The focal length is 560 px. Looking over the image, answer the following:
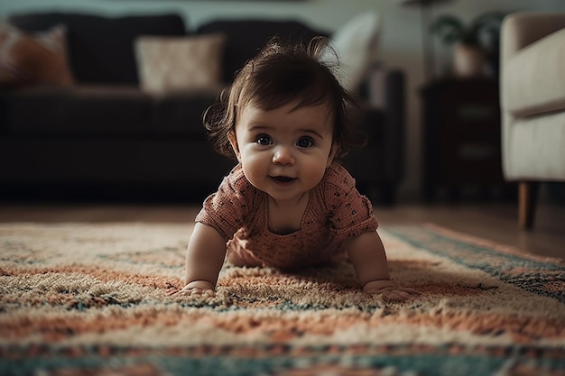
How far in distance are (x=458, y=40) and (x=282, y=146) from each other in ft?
8.06

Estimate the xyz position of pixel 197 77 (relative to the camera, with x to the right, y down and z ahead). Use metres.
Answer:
(-0.41, -0.53, 2.71)

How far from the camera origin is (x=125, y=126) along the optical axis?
2277 millimetres

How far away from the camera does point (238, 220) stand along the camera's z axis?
80 cm

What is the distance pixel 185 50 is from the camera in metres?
2.74

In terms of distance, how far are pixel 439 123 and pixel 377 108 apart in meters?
0.56

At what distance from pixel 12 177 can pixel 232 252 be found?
1.65 metres

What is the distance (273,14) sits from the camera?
322 centimetres

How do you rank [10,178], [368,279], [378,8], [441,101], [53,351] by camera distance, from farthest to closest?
[378,8], [441,101], [10,178], [368,279], [53,351]

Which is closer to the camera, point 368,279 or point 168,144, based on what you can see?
point 368,279

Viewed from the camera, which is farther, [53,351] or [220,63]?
[220,63]

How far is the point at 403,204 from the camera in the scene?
8.56ft

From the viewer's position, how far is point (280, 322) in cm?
56

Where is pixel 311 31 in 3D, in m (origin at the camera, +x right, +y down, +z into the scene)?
(0.15, -0.81, 2.89)

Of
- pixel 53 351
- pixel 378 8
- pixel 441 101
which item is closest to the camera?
pixel 53 351

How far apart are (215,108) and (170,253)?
322 millimetres

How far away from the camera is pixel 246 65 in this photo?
794mm

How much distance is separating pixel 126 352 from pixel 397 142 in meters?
2.00

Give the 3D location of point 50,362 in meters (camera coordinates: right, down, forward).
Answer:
(-0.18, 0.14, 0.44)

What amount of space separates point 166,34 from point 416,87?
146cm

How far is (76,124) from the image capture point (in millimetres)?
2258

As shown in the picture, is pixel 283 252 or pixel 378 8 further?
pixel 378 8

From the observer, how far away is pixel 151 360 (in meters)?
0.45
